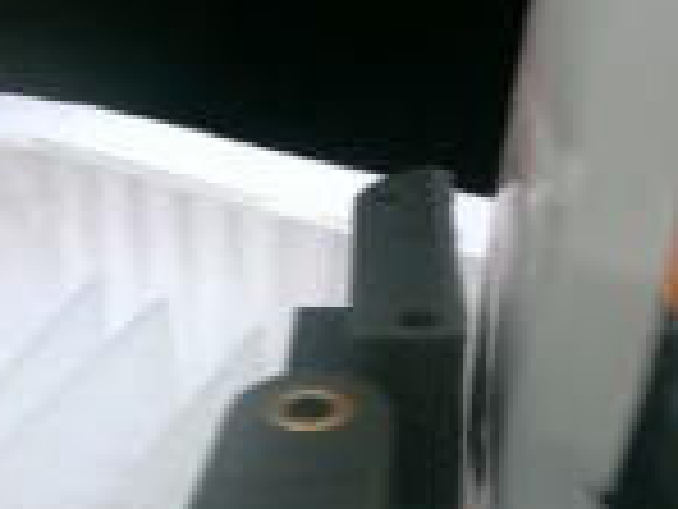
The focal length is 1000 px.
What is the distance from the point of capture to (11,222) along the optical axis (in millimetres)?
270

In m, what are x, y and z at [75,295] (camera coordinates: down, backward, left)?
(0.011, -0.269, 0.069)

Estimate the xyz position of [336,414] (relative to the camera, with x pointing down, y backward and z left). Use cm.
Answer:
(1.2, -7.5, 0.0)

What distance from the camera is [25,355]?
10.39 inches

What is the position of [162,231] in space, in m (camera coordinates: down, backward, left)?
(-0.006, -0.262, 0.045)

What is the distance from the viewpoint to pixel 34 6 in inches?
50.30

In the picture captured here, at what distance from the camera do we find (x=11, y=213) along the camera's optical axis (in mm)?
270

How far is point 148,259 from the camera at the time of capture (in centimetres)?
26.7

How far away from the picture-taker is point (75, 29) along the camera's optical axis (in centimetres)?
126.7

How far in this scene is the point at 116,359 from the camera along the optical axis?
10.26 inches

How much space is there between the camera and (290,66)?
112.6 cm

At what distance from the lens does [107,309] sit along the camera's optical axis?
276mm
